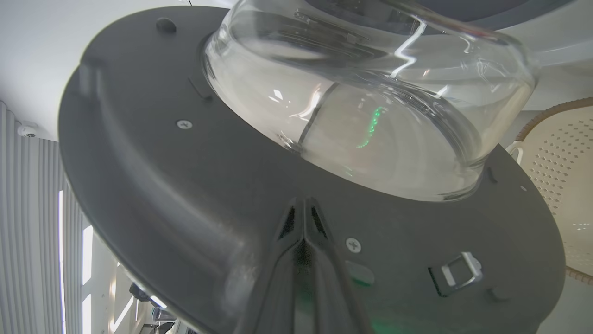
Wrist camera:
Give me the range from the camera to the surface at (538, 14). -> 231 millimeters.
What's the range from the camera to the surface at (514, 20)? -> 251 millimeters.
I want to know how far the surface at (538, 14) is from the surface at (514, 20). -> 23 millimeters.
